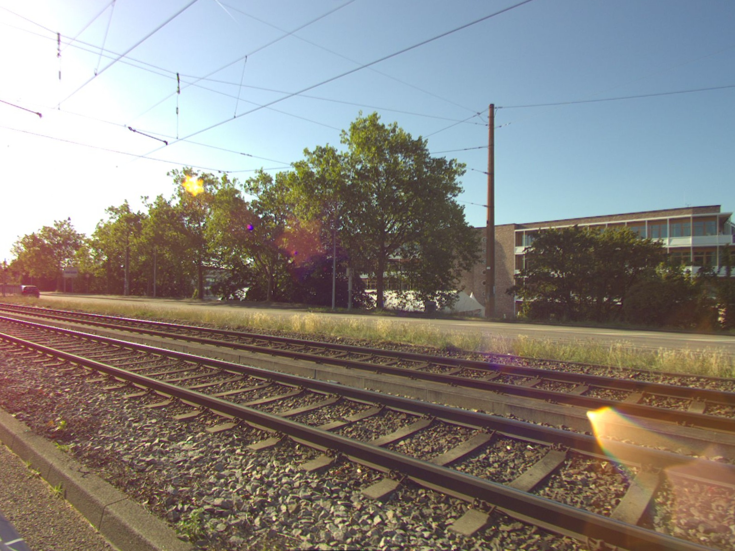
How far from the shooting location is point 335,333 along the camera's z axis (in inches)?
489

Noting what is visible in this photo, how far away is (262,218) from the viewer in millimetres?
43849

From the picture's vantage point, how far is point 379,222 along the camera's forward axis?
100 feet

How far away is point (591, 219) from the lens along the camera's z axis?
77.2 m

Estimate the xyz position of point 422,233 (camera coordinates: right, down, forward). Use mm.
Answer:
(3690, -2773, 31291)

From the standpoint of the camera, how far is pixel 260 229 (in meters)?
36.7

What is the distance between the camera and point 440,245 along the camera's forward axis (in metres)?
32.0

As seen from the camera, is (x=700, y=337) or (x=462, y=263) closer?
(x=700, y=337)

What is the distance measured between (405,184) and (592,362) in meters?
25.1

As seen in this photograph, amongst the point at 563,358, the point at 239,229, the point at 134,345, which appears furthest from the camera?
the point at 239,229

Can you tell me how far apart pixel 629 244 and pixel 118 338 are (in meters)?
30.5

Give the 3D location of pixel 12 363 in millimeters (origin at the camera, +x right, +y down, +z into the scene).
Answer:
(-6435, 1559, 7939)

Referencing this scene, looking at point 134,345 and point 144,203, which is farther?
point 144,203

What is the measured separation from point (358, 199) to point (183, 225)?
22911 mm

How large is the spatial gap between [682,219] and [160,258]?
72727mm

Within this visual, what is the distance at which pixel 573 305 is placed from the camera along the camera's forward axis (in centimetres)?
3211

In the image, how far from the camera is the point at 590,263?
1220 inches

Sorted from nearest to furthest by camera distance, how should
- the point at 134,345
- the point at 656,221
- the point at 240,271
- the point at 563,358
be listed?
the point at 563,358 → the point at 134,345 → the point at 240,271 → the point at 656,221

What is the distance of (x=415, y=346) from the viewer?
411 inches

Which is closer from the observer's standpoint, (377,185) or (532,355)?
(532,355)

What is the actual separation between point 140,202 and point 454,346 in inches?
2188

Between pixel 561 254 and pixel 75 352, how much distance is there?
32268mm

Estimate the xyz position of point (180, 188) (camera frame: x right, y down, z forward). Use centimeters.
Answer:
(-1997, -897, 4767)
